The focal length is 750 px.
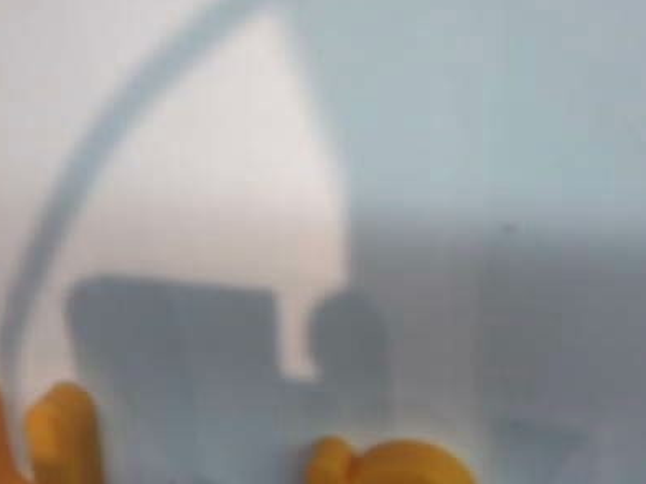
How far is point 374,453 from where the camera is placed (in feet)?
0.314

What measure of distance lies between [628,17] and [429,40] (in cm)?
2.0

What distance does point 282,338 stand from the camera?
0.310ft

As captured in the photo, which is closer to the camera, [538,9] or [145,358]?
[538,9]

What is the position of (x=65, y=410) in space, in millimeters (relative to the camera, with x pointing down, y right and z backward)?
(23, -34, -106)

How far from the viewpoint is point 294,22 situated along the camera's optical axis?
8.0cm

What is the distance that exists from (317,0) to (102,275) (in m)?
0.044

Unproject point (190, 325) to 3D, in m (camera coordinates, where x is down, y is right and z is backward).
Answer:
(0.011, -0.017, -0.097)

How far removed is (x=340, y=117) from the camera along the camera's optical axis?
82 mm

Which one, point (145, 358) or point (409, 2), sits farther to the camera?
point (145, 358)

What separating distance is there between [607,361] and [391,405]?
0.027m

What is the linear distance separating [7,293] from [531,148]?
0.069m

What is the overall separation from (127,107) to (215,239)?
0.018 m

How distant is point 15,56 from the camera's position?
9.0cm

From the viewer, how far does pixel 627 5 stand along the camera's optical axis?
70mm

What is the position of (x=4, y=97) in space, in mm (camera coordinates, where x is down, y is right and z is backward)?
(-17, -37, -93)

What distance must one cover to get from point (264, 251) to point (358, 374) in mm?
19

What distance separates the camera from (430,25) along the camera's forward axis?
0.250 feet

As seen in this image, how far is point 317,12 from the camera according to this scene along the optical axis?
0.079 meters

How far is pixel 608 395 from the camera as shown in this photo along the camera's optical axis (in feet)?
0.280

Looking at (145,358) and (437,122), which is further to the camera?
(145,358)
